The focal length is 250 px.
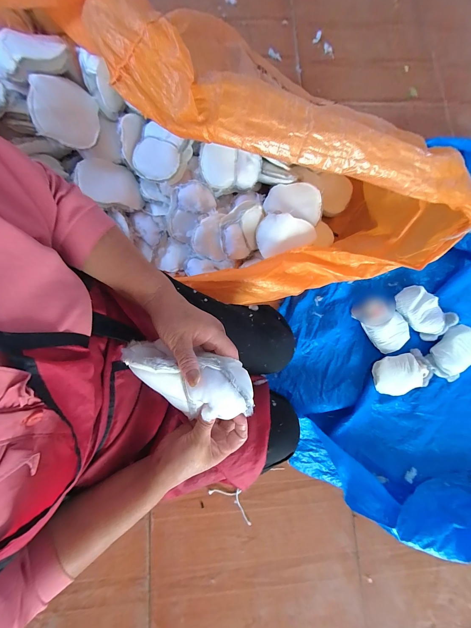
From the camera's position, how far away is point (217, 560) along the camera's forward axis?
0.688 m

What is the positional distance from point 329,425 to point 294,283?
0.440 meters

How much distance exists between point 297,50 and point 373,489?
1589 millimetres

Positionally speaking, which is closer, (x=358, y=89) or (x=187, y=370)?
(x=187, y=370)

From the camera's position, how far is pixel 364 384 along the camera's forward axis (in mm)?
767

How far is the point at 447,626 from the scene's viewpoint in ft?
2.165

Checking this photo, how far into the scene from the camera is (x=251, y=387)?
0.307 meters

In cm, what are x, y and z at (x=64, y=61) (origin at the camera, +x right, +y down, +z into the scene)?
(-40.3, -59.5, 60.5)

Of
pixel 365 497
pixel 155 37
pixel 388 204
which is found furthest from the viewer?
pixel 388 204

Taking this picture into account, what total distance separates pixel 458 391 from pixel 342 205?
0.714m

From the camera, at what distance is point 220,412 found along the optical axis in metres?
0.306

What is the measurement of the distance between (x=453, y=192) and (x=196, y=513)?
1003 millimetres

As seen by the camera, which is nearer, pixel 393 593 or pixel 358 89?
pixel 393 593

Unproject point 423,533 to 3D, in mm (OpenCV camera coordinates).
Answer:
(476, 554, 607)

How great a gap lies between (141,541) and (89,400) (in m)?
0.720

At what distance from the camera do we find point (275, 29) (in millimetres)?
1026

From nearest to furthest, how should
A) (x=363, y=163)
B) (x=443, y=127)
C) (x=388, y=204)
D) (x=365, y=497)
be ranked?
(x=363, y=163), (x=365, y=497), (x=388, y=204), (x=443, y=127)

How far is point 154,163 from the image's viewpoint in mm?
691

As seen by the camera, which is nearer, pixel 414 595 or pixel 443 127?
pixel 414 595

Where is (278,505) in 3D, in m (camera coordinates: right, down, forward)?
(0.128, 0.568, 0.722)

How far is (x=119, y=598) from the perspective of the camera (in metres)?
0.662

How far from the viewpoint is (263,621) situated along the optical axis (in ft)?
2.189

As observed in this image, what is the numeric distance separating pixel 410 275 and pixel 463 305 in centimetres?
18.6
